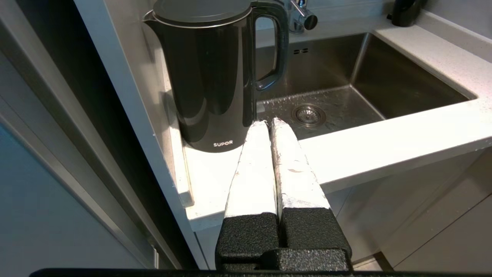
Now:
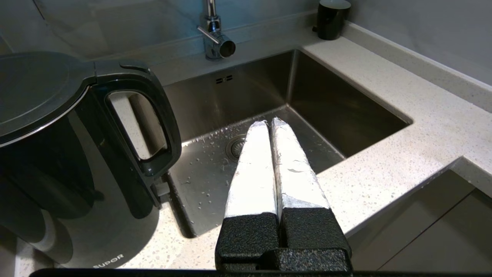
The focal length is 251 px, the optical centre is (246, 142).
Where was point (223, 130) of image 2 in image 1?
[290, 97]
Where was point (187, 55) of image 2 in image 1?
[272, 27]
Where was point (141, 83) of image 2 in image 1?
[280, 12]
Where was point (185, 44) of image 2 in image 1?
hidden
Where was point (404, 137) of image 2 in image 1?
[464, 108]
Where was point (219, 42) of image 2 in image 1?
[304, 15]
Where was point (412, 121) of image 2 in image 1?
[475, 97]
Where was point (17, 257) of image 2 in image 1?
[170, 127]
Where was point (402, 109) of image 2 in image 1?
[468, 86]
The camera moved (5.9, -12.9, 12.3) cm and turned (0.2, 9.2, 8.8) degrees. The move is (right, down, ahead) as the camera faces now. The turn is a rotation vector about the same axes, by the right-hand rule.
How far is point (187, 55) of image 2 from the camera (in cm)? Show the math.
Same point in image 1: (272, 27)
Lens distortion: small
Without the rotation = (272, 27) rotated by (-0.2, -9.2, -8.8) degrees = (214, 28)
Parallax in x = 214 - 187 = 27 px
Pixels from centre = 214 - 246 = -32 px
Depth = (focal length × move right - pixels from centre × move ahead) / parallax = (251 × 5.9 - (-32) × 12.3) / 27 = (1480.9 - (-393.6)) / 27 = 1874.5 / 27 = 69.4 cm
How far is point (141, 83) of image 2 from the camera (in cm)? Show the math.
Same point in image 1: (280, 12)
Lens distortion: small
Without the rotation = (280, 12) rotated by (-0.2, -9.2, -8.8) degrees = (220, 13)
Parallax in x = 220 - 141 = 79 px
Pixels from centre = 220 - 246 = -26 px
Depth = (focal length × move right - pixels from centre × move ahead) / parallax = (251 × 5.9 - (-26) × 12.3) / 79 = (1480.9 - (-319.8)) / 79 = 1800.7 / 79 = 22.8 cm
